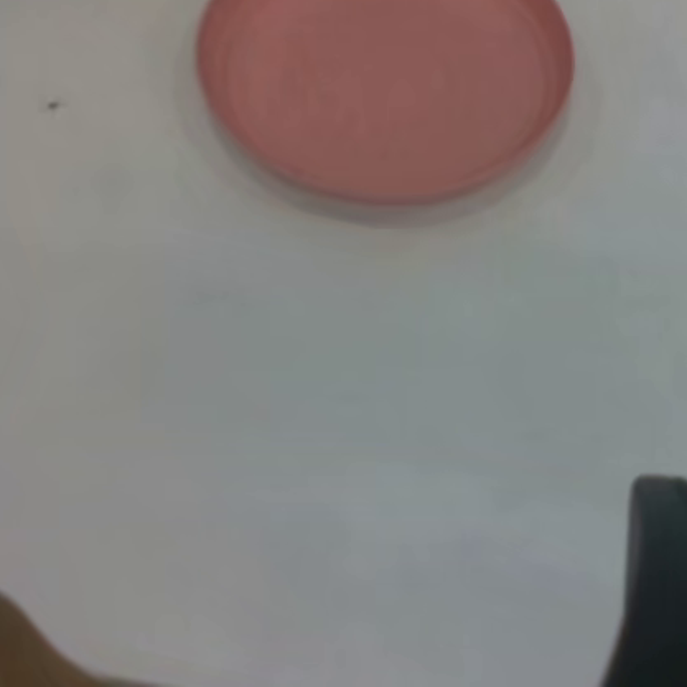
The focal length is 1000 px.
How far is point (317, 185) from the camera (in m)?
0.515
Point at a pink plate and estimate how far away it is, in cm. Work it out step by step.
Position in the image: (387, 60)
Edges: (198, 61), (572, 61)
Span in the image = 572 - 198 = 374 px
Physical span ≈ 20.5 cm
Distance from the camera = focal length · physical span / span in the image = 1000 · 20.5 / 374 = 54.8 cm
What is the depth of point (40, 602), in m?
0.407
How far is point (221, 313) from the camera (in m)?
0.480
